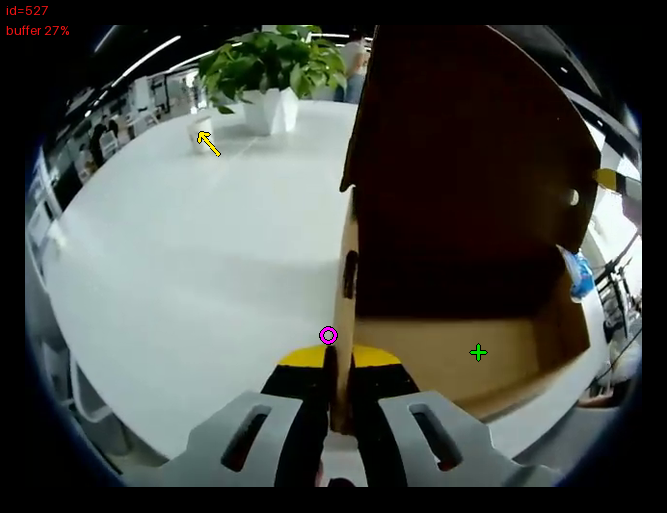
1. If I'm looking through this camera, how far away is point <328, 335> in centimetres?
16.5 centimetres
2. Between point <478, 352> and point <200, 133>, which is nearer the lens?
Point <478, 352>
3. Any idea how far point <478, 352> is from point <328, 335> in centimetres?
15.0 centimetres
